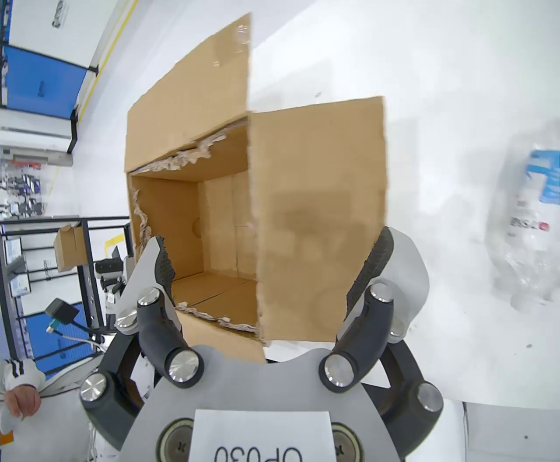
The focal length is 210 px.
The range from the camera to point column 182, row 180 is 0.443 m.
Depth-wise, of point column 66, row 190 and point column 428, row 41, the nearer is point column 428, row 41.
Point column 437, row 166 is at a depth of 0.238 m.
